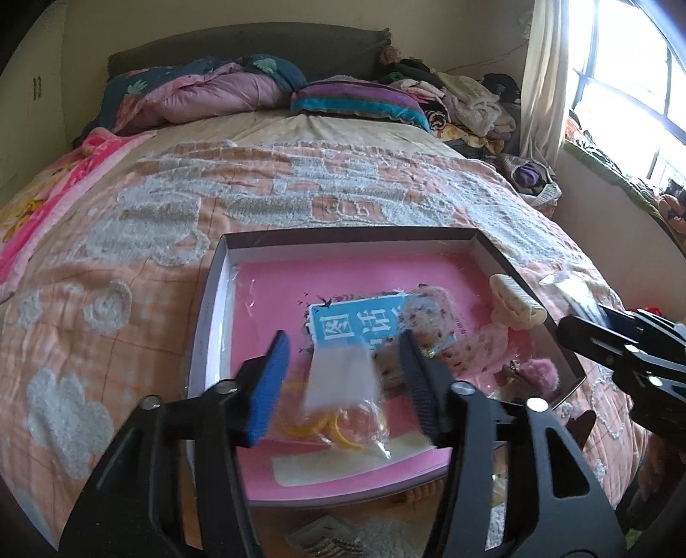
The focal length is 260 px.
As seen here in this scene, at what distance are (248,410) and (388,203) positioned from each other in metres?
0.370

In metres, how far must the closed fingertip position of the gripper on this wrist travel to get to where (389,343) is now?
0.061

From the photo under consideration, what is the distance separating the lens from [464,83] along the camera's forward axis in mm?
1325

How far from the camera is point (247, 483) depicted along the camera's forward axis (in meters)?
0.116

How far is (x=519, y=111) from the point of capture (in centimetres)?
124.7

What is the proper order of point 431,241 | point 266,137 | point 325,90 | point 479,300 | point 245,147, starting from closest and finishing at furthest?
point 479,300 < point 431,241 < point 245,147 < point 266,137 < point 325,90

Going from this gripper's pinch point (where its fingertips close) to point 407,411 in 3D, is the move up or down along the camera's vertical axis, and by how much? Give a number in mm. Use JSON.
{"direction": "down", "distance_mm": 62}

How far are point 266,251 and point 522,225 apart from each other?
1.516 ft

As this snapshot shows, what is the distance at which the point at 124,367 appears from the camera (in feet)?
0.498

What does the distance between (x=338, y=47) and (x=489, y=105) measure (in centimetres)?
110.4

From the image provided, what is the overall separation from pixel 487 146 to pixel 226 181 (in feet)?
5.539

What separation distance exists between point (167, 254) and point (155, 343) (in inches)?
4.74

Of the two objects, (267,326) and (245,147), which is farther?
(245,147)

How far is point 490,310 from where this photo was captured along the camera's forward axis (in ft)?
0.810

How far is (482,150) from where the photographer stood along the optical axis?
1423 millimetres

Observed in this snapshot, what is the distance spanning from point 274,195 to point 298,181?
0.236ft

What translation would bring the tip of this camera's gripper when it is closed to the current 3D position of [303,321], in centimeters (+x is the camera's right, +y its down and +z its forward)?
(-3.2, 0.5, 8.6)

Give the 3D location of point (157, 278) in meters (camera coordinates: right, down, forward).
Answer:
(-0.191, 0.005, 0.226)

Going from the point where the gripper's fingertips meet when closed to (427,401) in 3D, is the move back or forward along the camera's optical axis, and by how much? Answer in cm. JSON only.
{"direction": "back", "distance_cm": 5.5}

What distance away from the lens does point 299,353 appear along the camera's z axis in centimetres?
19.4

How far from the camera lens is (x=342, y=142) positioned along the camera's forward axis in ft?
2.110

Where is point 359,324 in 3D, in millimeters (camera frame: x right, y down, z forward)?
(15, 42, 218)

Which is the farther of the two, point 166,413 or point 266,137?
point 266,137

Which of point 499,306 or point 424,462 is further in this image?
point 499,306

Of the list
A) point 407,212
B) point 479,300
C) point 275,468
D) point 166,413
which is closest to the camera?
point 166,413

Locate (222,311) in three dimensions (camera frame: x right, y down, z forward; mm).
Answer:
(-101, 32, 205)

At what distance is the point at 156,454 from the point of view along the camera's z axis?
4.2cm
